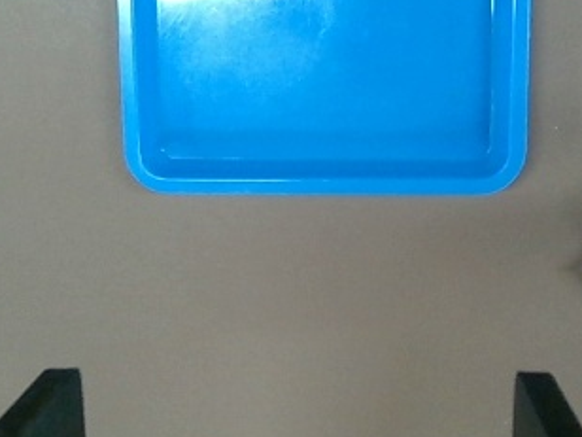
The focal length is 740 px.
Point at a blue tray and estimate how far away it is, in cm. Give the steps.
Location: (327, 17)
Endpoints: (119, 28), (528, 28)
Size in the image = 528 - 119 = 409 px
Real size: about 33.2 cm
Depth = focal length * real size / size in the image = 740 * 33.2 / 409 = 60.1 cm
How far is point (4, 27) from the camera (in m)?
0.63
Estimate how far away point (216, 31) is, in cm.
62.3
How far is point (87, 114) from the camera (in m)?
0.64
